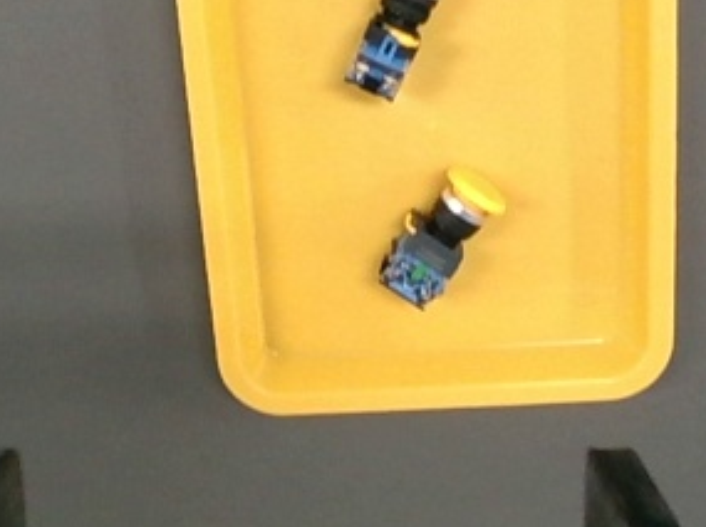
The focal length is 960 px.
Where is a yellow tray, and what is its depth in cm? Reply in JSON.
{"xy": [543, 80], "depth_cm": 54.3}
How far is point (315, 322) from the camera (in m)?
0.584
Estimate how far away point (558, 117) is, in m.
0.548
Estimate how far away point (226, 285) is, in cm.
55.2
